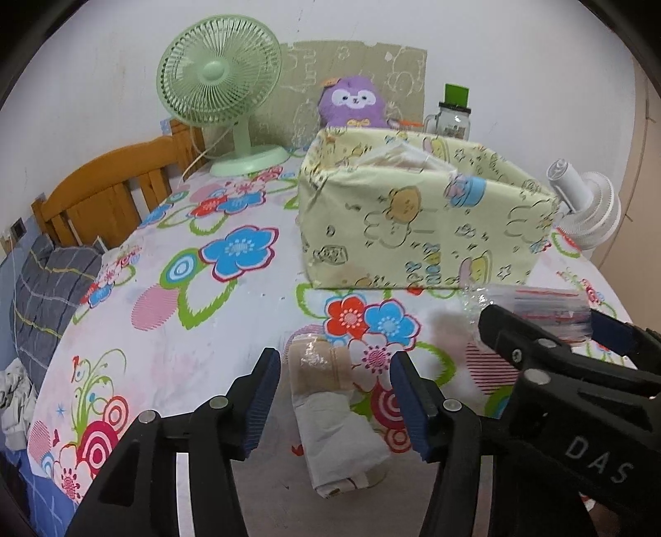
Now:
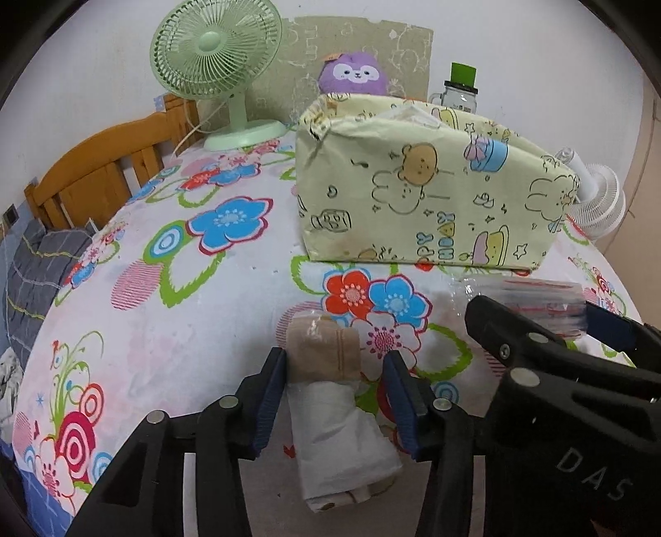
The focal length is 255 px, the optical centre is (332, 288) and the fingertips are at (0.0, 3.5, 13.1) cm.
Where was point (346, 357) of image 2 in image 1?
[340, 372]
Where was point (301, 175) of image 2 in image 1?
[303, 217]
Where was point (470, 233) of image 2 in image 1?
[455, 260]
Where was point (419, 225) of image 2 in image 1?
[407, 256]
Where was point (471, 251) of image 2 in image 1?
[457, 275]
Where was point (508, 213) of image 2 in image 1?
[489, 240]
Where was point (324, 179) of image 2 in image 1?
[323, 221]
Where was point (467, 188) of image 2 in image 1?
[450, 222]
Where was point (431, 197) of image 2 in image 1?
[417, 232]
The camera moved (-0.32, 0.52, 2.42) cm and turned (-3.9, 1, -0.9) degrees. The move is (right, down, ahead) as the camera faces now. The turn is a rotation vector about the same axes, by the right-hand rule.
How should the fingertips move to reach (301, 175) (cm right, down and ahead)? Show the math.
Same point in image 1: (303, 217)
Lens distortion: too large to triangulate
Estimated depth: about 12.5 cm
Right of the camera: about -1.7 cm
Down from the camera: about -6.0 cm
From the fingertips = (right, down, depth) - fingertips = (-1.7, -6.0, 12.5) - (0.0, 3.5, 13.1) = (-1.7, -9.5, -0.6) cm
If I closed now, would that point be between the fingertips? no
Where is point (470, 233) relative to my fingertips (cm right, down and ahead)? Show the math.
Same point in image 1: (455, 260)
Lens distortion: too large to triangulate
Estimated depth: about 14.6 cm
Right of the camera: about 9.0 cm
Down from the camera: about -3.6 cm
From the fingertips = (right, down, depth) - fingertips = (9.0, -3.6, 14.6) - (0.0, 3.5, 13.1) = (9.0, -7.1, 1.5) cm
If I closed now, would that point be between the fingertips? no
